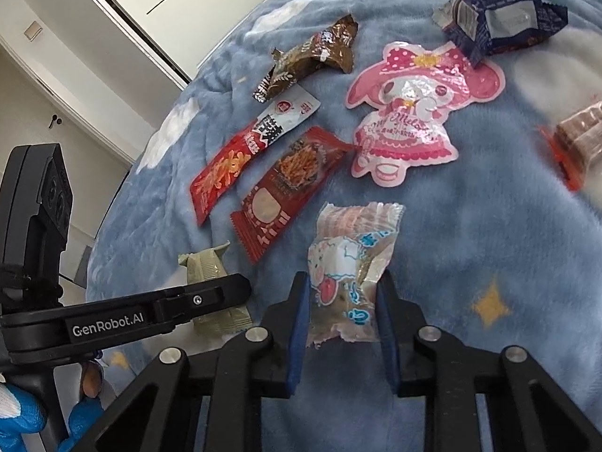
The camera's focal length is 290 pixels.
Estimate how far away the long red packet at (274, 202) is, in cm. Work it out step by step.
True size ≈ 8.9 cm
Edge pixels: (241, 241), (333, 134)
Size in pixels = √((333 − 241)² + (241 − 134)²) = 141 px
Distance = focal length × true size ÷ size in pixels = 290 × 8.9 ÷ 141 = 18.3 cm
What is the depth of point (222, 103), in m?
0.310
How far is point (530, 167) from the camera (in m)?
0.109
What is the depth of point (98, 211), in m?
1.749
